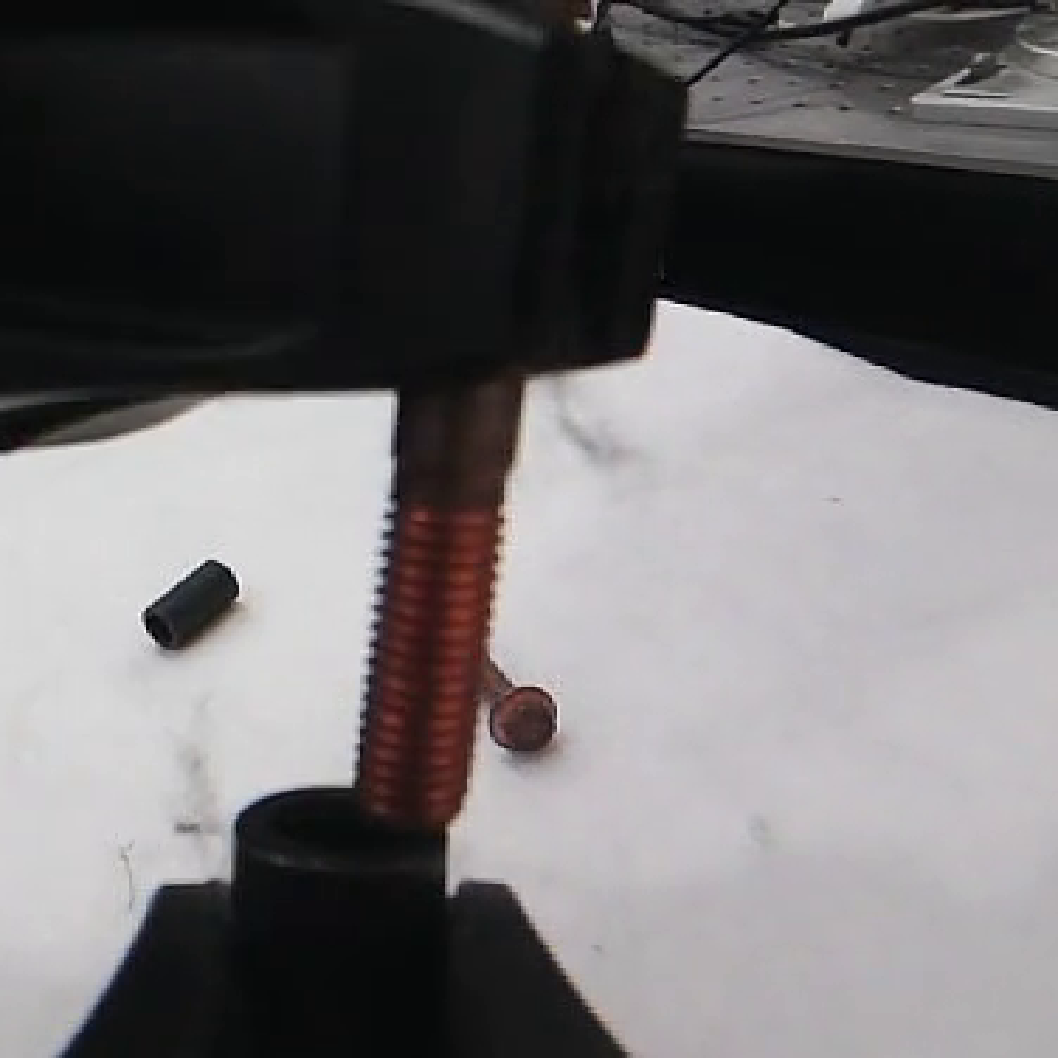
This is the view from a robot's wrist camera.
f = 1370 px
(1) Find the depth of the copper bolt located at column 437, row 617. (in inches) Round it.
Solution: Approximately 4 inches.
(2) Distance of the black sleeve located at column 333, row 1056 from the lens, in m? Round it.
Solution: Approximately 0.11 metres.
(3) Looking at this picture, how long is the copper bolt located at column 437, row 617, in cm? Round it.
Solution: Approximately 4 centimetres.
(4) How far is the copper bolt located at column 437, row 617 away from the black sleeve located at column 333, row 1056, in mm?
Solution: Approximately 34 millimetres.
